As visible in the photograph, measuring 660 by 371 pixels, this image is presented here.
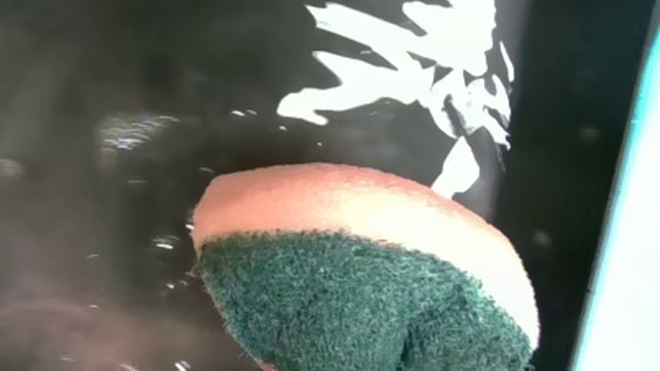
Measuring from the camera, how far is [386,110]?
144 mm

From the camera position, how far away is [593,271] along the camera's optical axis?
122mm

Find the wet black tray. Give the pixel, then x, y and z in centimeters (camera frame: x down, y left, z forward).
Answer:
(12, 115), at (-1.7, 7.6, 13.0)

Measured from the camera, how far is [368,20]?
0.456ft

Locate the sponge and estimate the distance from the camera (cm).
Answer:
(366, 281), 7.4 cm

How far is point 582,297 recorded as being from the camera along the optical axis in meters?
0.12

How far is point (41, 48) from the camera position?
0.420 feet

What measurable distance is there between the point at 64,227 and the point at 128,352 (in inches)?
1.50

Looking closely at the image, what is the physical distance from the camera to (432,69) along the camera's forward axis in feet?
0.47

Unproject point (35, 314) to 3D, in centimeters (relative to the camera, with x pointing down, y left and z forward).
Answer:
(3.4, 7.7, 13.9)

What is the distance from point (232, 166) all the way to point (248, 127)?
11 mm

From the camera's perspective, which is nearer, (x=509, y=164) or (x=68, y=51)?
(x=68, y=51)

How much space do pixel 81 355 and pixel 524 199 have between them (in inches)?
5.05

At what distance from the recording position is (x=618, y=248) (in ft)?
0.53

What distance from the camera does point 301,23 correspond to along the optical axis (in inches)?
5.38

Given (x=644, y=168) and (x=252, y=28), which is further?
(x=644, y=168)

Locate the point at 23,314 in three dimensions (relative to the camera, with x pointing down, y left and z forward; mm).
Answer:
(34, 80, 138)

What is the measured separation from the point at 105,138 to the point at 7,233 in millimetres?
35
